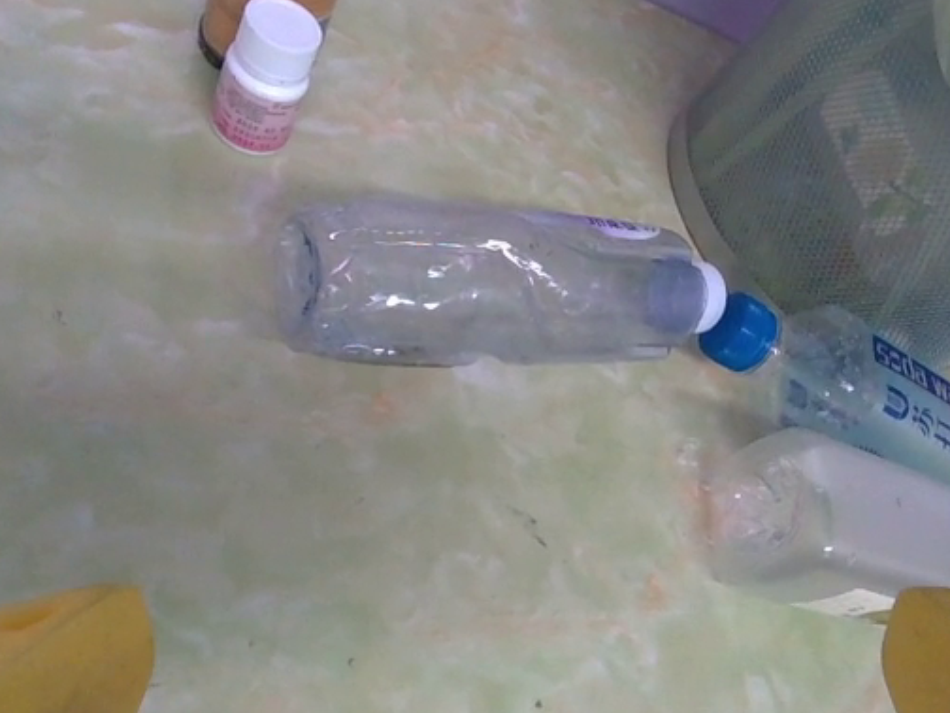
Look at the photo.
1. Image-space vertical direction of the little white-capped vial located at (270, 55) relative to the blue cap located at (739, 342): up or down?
Up
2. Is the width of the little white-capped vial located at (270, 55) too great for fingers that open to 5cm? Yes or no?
No
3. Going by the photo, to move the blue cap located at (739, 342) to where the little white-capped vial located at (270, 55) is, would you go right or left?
Left
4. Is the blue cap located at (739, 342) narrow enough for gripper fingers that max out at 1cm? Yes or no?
No
